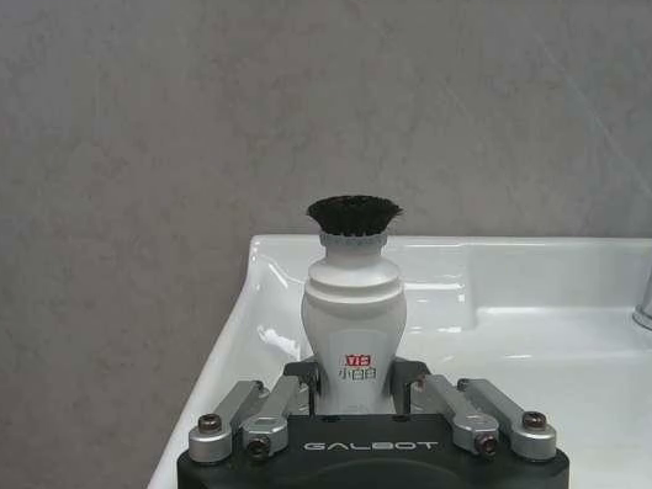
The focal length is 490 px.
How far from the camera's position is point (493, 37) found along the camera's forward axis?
0.46 metres

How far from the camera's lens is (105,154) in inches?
18.92

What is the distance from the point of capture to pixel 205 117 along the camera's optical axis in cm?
47.3

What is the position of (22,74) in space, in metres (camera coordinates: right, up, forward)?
(-0.286, 0.160, 0.461)

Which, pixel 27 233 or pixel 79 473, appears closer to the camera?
pixel 27 233

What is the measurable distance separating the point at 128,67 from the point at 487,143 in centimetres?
35.2

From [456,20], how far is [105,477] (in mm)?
638

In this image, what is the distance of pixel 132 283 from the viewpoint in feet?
1.69

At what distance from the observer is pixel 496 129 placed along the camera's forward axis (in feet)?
1.57

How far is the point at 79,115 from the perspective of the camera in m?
0.47

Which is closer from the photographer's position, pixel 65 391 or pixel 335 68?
pixel 335 68

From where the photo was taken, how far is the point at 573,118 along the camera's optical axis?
0.48 metres

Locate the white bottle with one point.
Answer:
[355,315]

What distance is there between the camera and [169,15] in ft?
1.48

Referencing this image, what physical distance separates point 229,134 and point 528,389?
0.35m

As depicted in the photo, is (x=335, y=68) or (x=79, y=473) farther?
(x=79, y=473)

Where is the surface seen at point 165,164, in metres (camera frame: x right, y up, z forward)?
(-0.159, 0.079, 0.484)

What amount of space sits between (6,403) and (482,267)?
55.2cm
